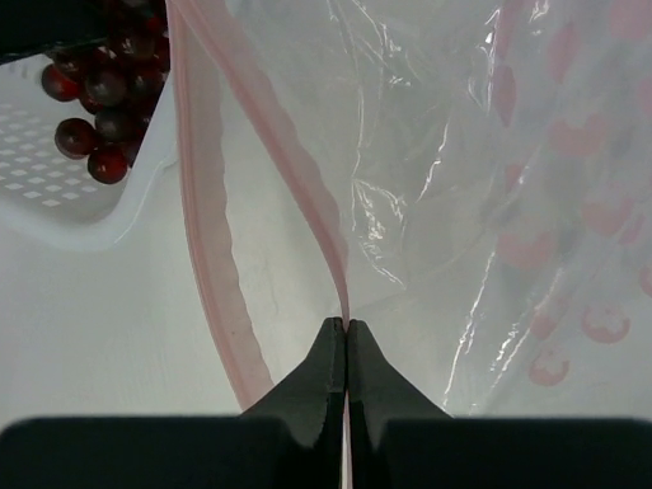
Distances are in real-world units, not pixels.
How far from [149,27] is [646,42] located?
0.904ft

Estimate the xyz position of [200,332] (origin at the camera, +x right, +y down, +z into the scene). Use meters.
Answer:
(-0.088, 0.062, 0.353)

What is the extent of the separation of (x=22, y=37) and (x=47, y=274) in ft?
0.640

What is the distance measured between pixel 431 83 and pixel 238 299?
0.618 ft

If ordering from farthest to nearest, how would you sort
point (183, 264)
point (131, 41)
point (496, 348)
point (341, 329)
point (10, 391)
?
point (10, 391), point (183, 264), point (496, 348), point (131, 41), point (341, 329)

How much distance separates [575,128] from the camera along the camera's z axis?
28.9cm

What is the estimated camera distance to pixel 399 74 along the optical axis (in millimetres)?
301

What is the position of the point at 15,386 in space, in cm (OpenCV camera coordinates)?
(-23.8, 11.0, 38.7)

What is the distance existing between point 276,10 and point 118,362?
0.266 metres

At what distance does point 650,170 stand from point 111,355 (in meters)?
0.380

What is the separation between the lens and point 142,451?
0.033 meters

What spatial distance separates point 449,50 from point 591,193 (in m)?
0.121

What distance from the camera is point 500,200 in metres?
0.304

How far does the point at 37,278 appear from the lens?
37.0 centimetres

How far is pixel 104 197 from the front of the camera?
262 mm

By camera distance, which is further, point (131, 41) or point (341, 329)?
point (131, 41)

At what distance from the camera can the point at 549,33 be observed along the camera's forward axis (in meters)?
0.284

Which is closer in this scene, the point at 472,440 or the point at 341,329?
the point at 472,440

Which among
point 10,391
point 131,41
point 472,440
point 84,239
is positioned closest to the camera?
point 472,440

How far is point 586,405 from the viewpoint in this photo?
0.311m

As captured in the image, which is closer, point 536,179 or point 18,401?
point 536,179

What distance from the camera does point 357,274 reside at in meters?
0.328

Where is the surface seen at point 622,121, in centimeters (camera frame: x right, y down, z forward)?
(17.3, -7.2, 28.3)
